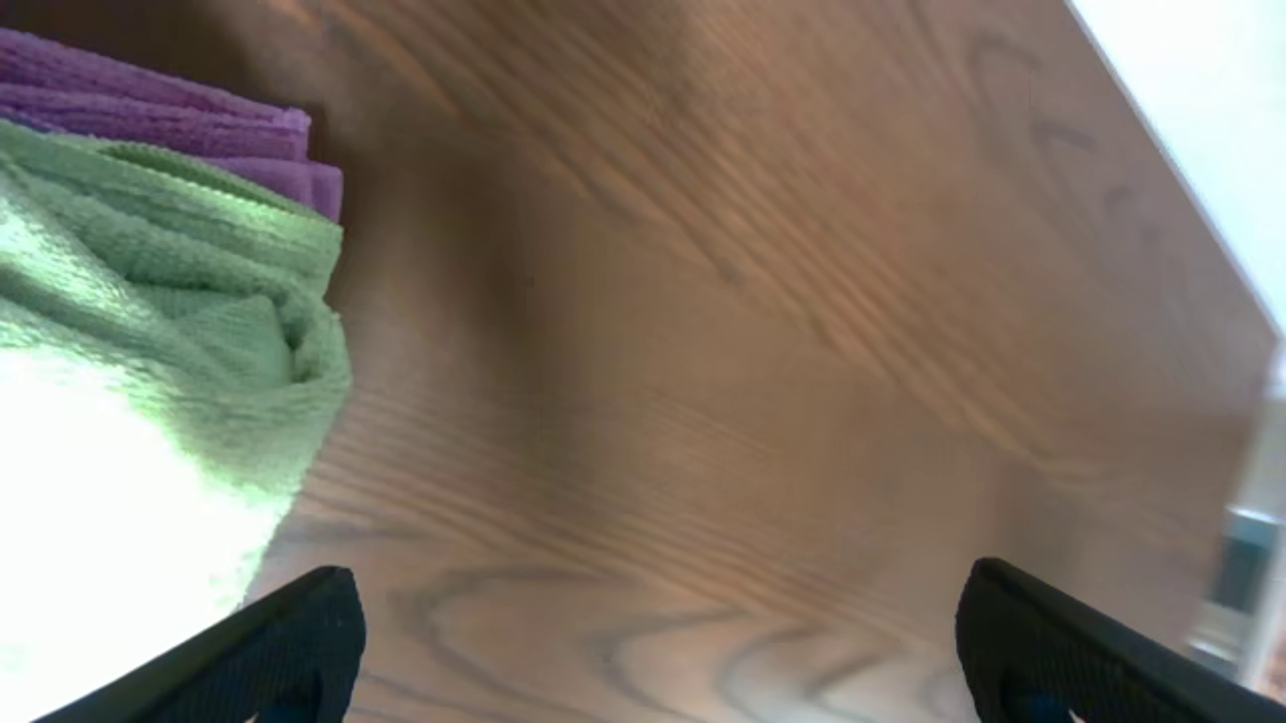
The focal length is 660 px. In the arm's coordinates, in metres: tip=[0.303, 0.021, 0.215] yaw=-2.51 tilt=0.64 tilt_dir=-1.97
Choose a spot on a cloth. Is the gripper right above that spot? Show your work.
Cloth: pixel (175, 374)
Spot straight below the gripper: (365, 376)
Gap right in the picture ≈ -0.058 m
Gap up in the picture ≈ 0.025 m
Picture right, in the arm's axes = (cos(yaw), sin(yaw)) = (cos(-2.51), sin(-2.51)) = (-0.807, -0.590)
Picture up, in the arm's axes = (-sin(yaw), cos(yaw)) = (0.590, -0.807)
Move = gap right × picture right + gap up × picture up = -0.058 × (-0.807, -0.590) + 0.025 × (0.590, -0.807) = (0.062, 0.014) m
Goal = tip + move = (0.303, 0.021) + (0.062, 0.014) = (0.365, 0.035) m
Length of the move = √(0.062² + 0.014²) = 0.064 m
Lined up (within 0.02 m)? 0.064 ≥ 0.02, so no
